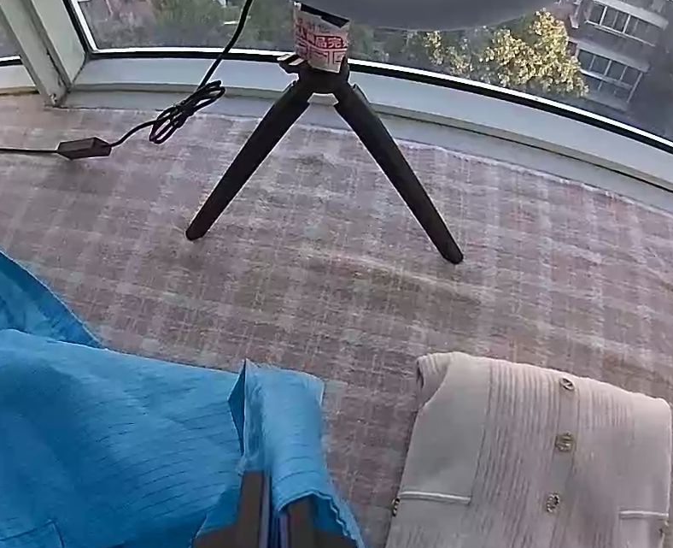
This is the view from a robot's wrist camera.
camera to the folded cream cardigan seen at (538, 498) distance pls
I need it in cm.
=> 26.0
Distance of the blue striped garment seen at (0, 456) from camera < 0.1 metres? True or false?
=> False
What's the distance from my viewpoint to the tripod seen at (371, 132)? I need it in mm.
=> 333
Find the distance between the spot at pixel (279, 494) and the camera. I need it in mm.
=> 105
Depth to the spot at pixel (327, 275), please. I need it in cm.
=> 39.1
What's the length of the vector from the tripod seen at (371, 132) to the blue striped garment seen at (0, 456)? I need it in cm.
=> 30.4
